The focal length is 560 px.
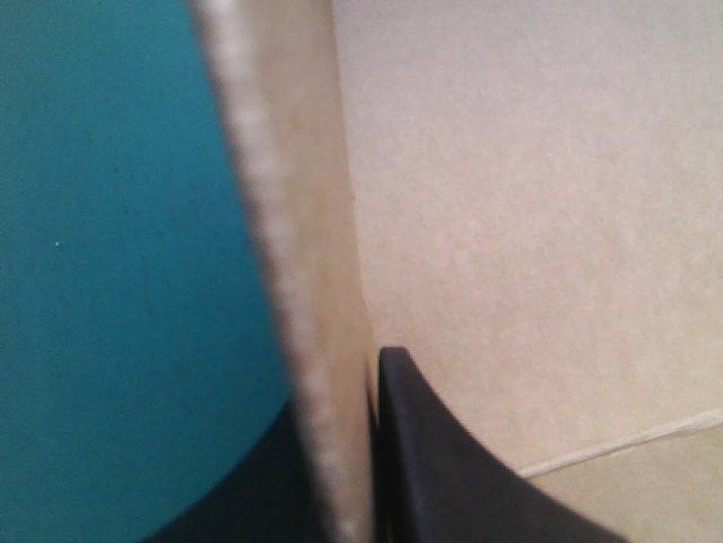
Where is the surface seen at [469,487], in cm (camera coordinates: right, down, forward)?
(1.4, 3.0, 6.9)

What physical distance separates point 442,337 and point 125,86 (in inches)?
7.44

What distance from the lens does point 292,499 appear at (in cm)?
6.7

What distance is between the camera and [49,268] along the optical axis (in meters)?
0.281

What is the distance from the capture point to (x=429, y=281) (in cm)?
25.5

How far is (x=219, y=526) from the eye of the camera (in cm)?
6.1

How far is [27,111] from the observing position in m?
0.275

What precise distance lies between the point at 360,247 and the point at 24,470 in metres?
0.213

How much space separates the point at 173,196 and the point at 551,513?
238 millimetres

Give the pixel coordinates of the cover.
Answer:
(305,204)

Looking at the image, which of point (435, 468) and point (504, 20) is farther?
point (504, 20)

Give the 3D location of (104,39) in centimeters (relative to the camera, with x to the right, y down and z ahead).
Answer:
(-11.9, -9.6, 26.5)

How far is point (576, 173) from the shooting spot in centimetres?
24.2

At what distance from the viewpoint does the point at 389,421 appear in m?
0.094

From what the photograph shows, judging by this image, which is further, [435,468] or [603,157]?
[603,157]

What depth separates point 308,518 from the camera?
0.062m

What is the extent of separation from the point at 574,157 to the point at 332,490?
0.208m
